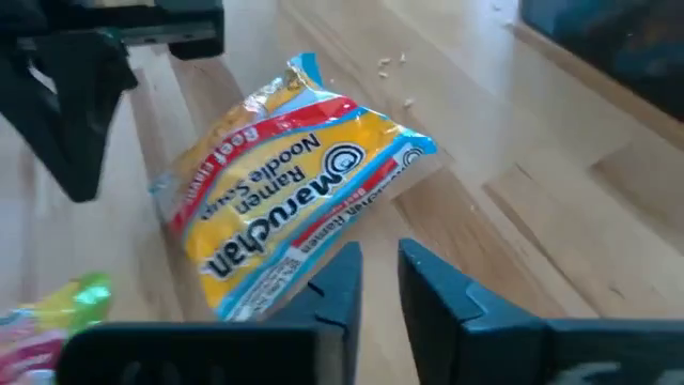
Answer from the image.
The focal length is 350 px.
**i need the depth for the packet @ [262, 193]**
About 17.0 centimeters.

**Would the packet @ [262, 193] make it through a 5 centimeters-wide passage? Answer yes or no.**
No.

